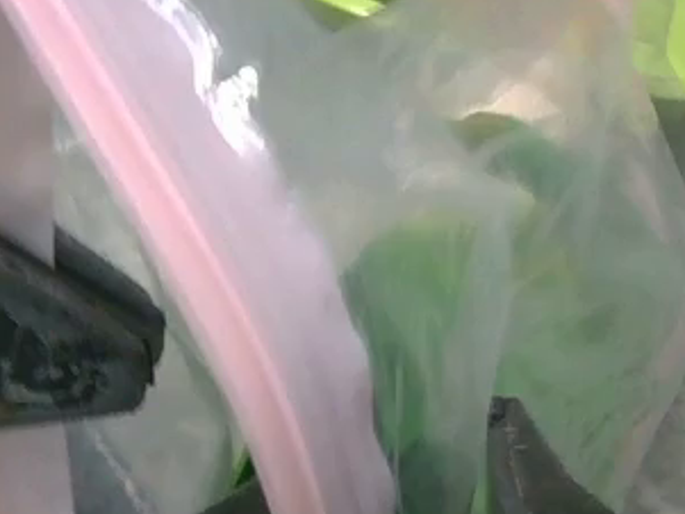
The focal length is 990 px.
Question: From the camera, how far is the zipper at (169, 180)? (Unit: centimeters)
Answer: roughly 9.0 centimeters

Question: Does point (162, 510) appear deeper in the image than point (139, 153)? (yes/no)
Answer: yes

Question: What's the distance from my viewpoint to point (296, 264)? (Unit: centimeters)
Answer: roughly 9.7 centimeters

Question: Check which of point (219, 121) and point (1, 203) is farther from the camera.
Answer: point (1, 203)

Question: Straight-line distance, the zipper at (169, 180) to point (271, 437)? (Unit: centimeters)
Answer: roughly 2.5 centimeters

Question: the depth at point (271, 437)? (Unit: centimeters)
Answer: roughly 9.1 centimeters

